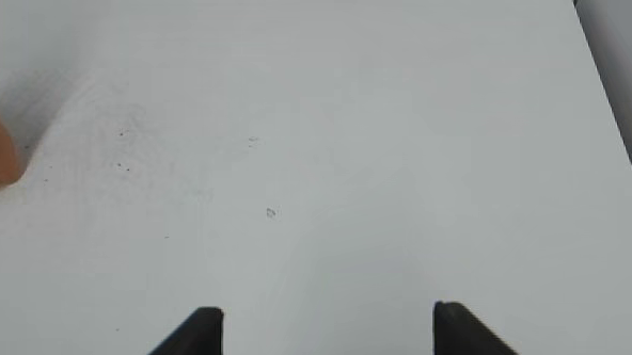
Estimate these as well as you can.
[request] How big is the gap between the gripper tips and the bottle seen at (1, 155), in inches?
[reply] Approx. 14.6 in.
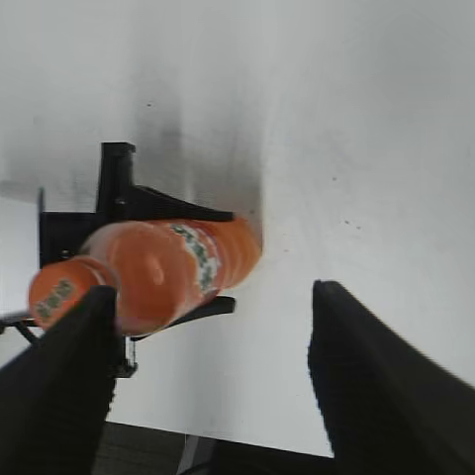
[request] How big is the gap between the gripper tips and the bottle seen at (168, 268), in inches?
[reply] Approx. 4.7 in.
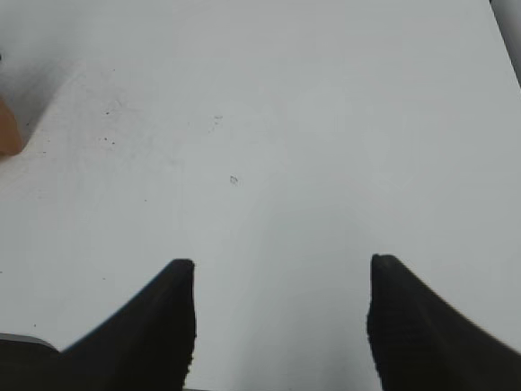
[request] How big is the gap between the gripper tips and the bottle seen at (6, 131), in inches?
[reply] Approx. 14.6 in.
